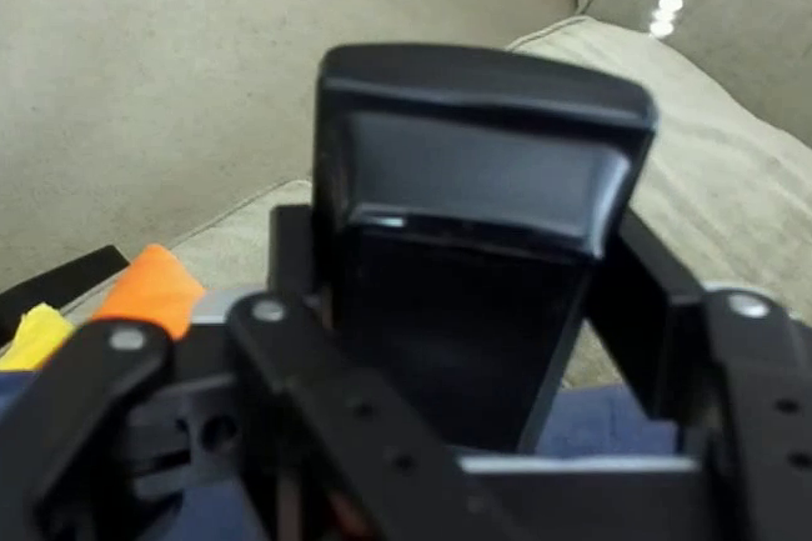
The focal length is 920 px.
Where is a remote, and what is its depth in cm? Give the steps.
Position in the image: (451, 337)
Edges: (314, 214), (597, 271)
Apparent span = √((597 - 314)² + (271 - 214)²) = 289 px
Actual span ≈ 4.5 cm
Distance from the camera = focal length · actual span / apparent span = 920 · 4.5 / 289 = 14.3 cm
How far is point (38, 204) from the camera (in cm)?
129.1
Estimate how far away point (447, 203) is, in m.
0.14
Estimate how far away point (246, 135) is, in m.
1.49
